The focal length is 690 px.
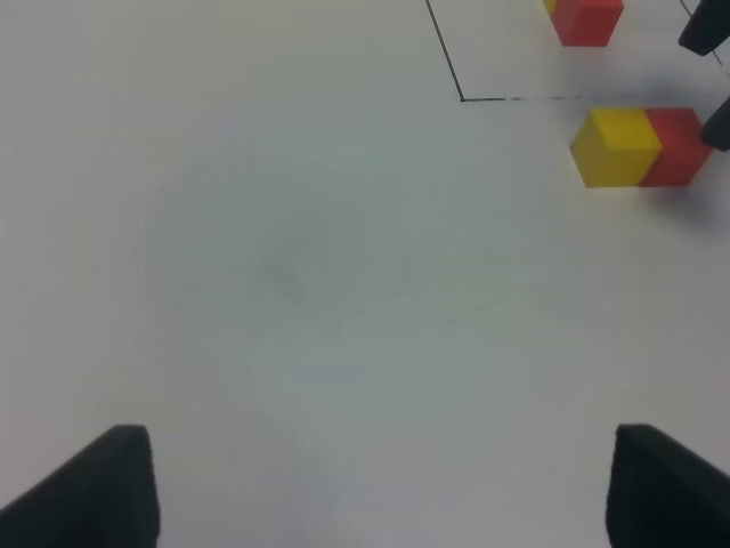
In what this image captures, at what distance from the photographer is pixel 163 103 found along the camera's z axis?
1.655 feet

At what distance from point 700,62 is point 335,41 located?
30.6cm

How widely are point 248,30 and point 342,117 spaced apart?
12.1 cm

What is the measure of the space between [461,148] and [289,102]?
132 mm

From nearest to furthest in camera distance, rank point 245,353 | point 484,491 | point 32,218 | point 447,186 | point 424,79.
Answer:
point 484,491
point 245,353
point 32,218
point 447,186
point 424,79

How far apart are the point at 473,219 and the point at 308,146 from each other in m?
0.128

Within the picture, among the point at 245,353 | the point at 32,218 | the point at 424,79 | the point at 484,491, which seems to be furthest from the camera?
the point at 424,79

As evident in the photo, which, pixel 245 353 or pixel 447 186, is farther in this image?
pixel 447 186

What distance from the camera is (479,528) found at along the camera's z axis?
349 mm

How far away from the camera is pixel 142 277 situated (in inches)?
16.43

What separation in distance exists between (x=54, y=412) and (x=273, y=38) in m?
0.334

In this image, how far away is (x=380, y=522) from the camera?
347 millimetres

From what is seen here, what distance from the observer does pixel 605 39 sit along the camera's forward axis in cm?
58.0

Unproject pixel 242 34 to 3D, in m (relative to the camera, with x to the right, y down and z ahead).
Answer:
(-0.096, -0.187, 0.555)

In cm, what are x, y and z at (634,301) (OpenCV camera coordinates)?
(16.9, 2.0, 43.6)

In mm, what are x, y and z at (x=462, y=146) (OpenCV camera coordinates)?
(72, -89, 503)

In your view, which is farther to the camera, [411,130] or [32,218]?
[411,130]

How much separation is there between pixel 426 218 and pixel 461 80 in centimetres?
14.5

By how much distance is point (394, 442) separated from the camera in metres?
0.371

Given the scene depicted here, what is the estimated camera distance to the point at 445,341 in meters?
0.409

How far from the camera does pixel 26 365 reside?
379mm

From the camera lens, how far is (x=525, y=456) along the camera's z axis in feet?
1.223

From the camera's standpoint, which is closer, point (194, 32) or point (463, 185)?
point (463, 185)
